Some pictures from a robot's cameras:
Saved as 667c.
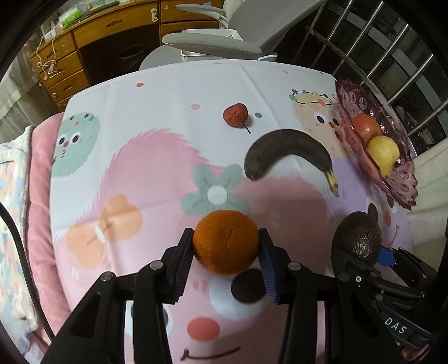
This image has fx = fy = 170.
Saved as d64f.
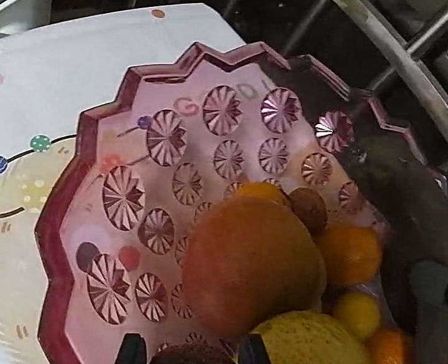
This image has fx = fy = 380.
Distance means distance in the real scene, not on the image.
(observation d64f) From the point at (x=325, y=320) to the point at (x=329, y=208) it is thirteen centimetres.
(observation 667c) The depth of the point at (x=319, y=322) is fifteen centimetres.
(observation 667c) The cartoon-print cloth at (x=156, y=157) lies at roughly eighteen centimetres from the camera.
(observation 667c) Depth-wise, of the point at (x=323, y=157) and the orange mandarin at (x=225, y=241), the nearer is the orange mandarin at (x=225, y=241).
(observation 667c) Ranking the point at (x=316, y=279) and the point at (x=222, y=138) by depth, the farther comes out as the point at (x=222, y=138).
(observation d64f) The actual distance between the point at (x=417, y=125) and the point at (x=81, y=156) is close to thirty-six centimetres.
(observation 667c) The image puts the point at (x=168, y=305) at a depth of fourteen centimetres.
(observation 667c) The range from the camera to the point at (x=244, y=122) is twenty-two centimetres.
